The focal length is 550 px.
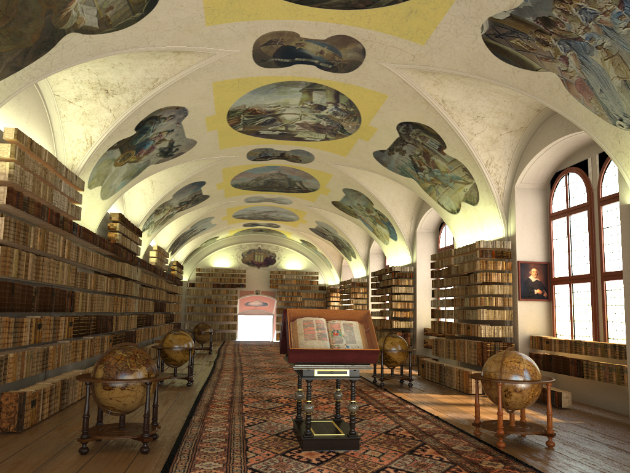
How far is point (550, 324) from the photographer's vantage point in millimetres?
13760

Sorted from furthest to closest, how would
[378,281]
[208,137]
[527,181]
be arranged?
[378,281] > [208,137] > [527,181]

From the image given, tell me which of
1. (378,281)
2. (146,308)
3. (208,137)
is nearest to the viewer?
(208,137)

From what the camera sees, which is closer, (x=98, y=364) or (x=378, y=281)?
(x=98, y=364)

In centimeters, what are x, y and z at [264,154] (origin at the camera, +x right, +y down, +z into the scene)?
(-178, -330, 1934)

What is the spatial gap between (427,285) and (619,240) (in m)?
10.5

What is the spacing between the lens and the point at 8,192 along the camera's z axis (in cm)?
865

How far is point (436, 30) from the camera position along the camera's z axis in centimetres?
1017

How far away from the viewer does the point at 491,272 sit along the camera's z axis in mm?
15002

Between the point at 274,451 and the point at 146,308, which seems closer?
the point at 274,451

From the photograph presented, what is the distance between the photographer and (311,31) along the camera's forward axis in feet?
35.7

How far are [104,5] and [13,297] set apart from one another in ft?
16.0

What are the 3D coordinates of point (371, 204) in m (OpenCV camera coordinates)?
(2.31, -1.73, 22.17)

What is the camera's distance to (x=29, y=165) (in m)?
9.38

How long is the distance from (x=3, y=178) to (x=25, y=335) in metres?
2.73

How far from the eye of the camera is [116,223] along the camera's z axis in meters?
16.5

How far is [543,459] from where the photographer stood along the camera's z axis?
7.40m

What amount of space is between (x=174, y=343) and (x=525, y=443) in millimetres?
8843

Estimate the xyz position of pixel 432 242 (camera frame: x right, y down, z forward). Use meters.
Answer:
(4.72, -0.20, 21.84)

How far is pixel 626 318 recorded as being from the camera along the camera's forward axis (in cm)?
986

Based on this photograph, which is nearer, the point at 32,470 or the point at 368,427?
the point at 32,470

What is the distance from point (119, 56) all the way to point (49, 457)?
747cm

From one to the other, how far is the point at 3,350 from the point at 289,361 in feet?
19.8
